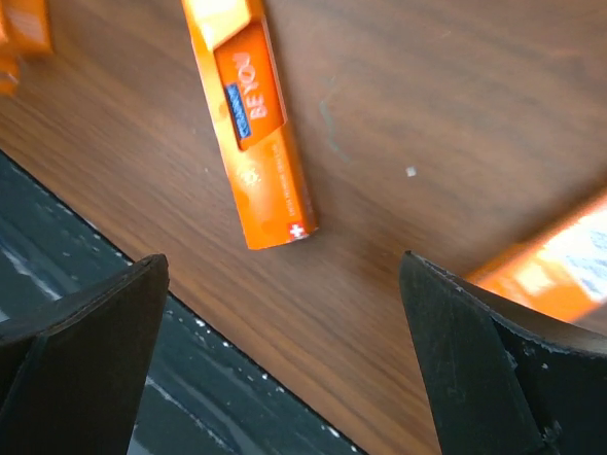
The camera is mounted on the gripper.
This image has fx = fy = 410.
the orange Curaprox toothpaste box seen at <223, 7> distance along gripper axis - 6 inches
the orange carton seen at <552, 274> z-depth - 7 inches
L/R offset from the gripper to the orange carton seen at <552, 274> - right by 5 inches
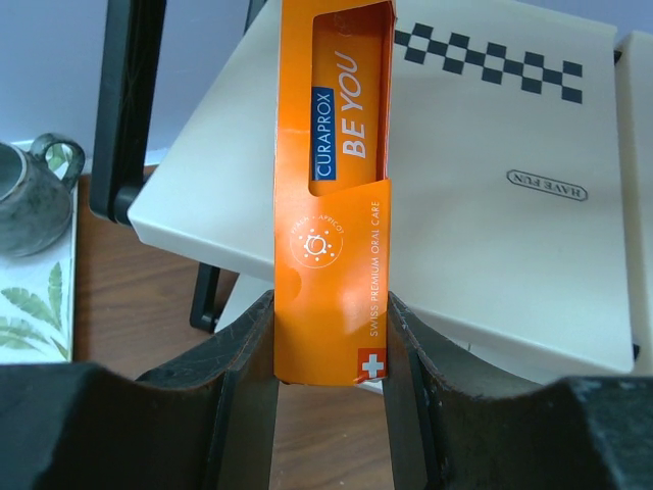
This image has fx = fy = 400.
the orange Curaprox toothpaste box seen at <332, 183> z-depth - 5 inches
